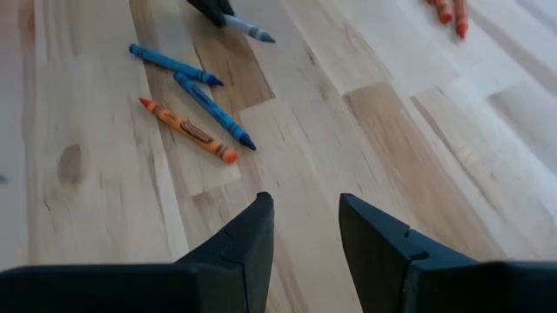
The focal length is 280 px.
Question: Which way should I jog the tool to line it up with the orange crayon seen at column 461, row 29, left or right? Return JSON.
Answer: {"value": "right"}

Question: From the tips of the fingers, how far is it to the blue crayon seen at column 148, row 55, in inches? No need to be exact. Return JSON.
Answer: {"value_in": 8}

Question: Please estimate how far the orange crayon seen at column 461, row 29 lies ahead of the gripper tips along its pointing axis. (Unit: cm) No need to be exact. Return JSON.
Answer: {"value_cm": 15}

